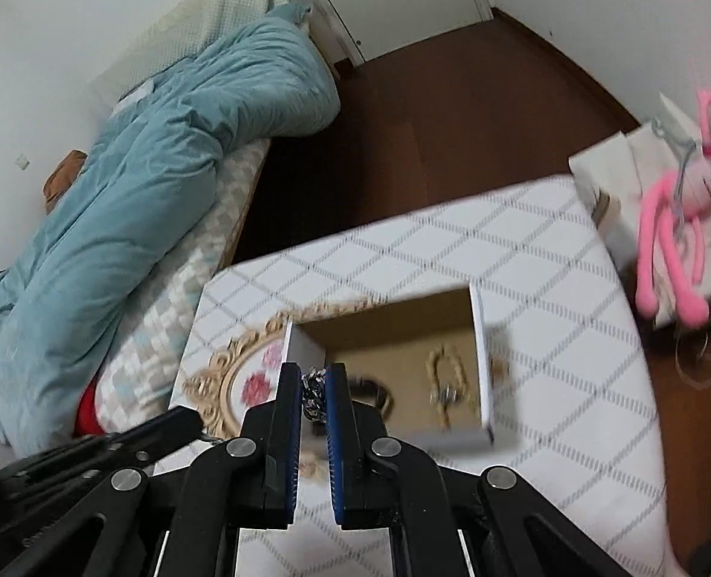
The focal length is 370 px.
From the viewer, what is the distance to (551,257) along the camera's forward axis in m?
0.354

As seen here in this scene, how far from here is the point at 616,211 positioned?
435 mm

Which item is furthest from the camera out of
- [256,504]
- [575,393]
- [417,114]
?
[417,114]

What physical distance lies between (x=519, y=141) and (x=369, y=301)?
39.12 inches

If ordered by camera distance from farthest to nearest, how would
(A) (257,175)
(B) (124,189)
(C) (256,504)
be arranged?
(A) (257,175)
(B) (124,189)
(C) (256,504)

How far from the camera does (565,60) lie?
1123 mm

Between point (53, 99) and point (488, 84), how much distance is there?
8.825ft

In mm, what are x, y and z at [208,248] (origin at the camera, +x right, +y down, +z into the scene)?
(-275, -75, 664)

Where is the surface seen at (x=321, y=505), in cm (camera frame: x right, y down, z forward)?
(-2.7, 20.7, 31.3)

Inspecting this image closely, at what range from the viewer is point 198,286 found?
2.009 feet

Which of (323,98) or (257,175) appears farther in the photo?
(323,98)

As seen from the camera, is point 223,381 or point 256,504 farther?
point 223,381

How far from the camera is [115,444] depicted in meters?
0.137

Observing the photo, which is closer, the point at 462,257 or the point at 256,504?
the point at 256,504

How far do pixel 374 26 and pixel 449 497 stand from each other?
7.600 feet

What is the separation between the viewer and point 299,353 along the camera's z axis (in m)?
0.360

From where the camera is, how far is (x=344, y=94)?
1817mm

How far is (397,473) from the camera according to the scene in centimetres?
7.2

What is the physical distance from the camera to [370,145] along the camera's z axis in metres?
1.432

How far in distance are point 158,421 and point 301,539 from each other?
8.98 inches

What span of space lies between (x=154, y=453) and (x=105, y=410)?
44.4 centimetres

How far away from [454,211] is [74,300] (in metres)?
0.578

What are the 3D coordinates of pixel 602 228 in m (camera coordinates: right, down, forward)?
(0.346, -0.079, 0.433)
